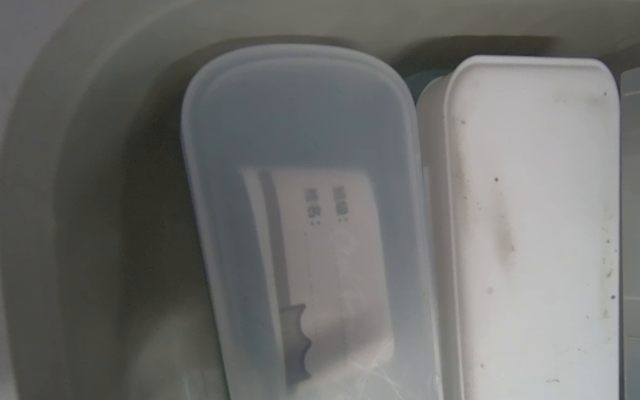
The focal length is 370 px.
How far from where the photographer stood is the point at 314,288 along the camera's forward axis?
11.9 centimetres

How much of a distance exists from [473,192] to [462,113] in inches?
1.07

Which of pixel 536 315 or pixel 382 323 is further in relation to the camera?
pixel 536 315

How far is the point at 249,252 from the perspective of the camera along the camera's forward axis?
11.1cm

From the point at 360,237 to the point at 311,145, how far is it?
0.111 feet

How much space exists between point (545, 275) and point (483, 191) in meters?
0.047

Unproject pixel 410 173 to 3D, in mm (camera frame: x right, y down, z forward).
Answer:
(34, -9, 136)

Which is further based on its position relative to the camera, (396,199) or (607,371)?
(607,371)

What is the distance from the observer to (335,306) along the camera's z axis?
12.2 centimetres

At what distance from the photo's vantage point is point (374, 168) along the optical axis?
0.129 metres

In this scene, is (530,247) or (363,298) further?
(530,247)

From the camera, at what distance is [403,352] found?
0.134 m

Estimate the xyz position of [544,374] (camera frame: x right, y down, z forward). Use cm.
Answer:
(9.7, 7.1, 15.3)

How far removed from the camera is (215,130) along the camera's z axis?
10.6 cm

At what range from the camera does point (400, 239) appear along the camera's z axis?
0.134m

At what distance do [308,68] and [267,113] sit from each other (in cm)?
1.9

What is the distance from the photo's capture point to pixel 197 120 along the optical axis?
0.104 metres
